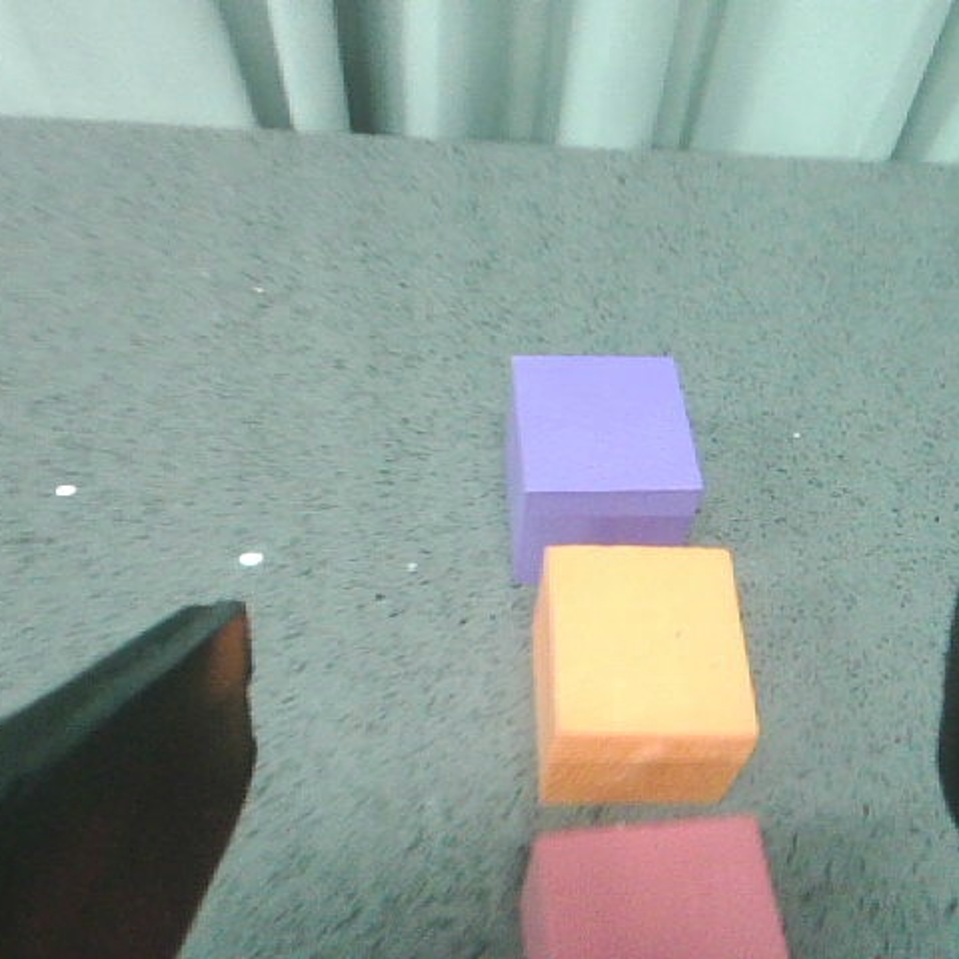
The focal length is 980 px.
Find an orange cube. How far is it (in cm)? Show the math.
Pixel: (644, 684)
Edges: (646, 548), (646, 802)
Apparent size = 802 − 548 = 254 px
Real size ≈ 7.9 cm
Depth = focal length × real size ÷ apparent size = 980 × 7.9 ÷ 254 = 30.5 cm
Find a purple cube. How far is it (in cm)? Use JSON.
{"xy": [604, 470], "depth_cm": 32.7}
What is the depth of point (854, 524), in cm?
40.1
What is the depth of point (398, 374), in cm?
42.0
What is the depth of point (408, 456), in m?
0.39
